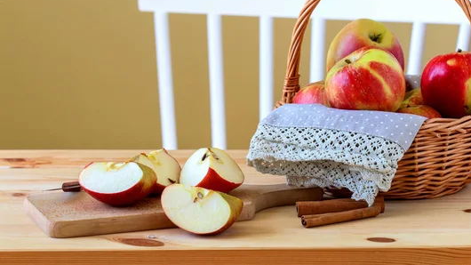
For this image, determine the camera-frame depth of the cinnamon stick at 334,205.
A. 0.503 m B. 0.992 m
B.

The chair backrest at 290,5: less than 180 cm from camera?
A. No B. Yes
B.

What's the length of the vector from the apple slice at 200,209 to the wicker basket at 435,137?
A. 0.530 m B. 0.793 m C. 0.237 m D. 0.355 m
C.

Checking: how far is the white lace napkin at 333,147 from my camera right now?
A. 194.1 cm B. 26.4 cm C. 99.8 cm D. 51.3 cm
C.

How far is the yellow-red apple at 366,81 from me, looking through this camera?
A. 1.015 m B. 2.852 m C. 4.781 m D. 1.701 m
A.

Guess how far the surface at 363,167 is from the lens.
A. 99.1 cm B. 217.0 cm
A.

